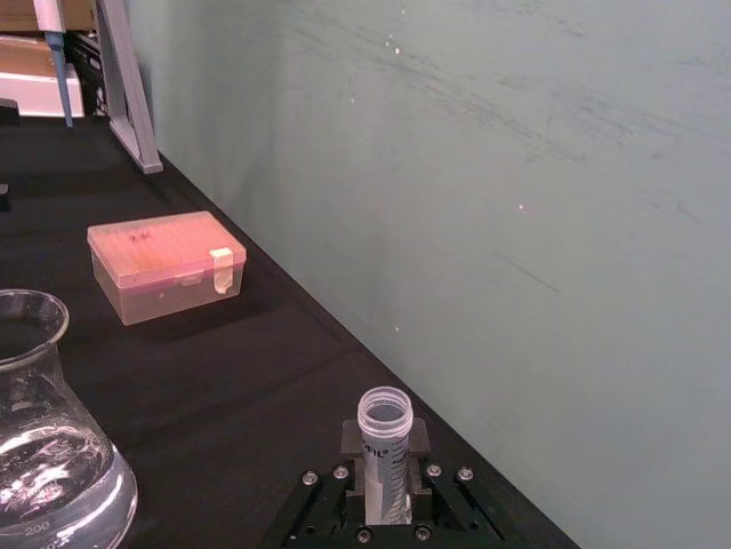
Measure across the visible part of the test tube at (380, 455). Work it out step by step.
Actual size ≈ 1.4 cm
Opposite edges: (363, 455), (407, 455)
Apparent size = 407 - 363 = 44 px
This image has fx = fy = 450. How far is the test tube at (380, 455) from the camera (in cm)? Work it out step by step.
Depth = focal length * actual size / apparent size = 450 * 1.4 / 44 = 14.3 cm
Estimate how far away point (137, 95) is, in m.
0.57
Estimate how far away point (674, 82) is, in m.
0.50
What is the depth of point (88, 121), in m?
0.70
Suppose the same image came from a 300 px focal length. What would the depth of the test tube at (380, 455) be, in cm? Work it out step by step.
Depth = focal length * actual size / apparent size = 300 * 1.4 / 44 = 9.5 cm
